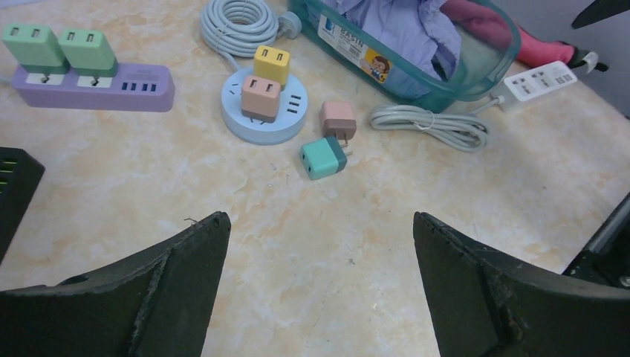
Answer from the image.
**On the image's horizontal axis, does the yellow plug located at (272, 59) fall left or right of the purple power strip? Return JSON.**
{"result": "right"}

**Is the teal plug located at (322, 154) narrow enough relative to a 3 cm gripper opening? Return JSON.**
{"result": false}

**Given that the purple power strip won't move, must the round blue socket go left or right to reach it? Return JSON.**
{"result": "left"}

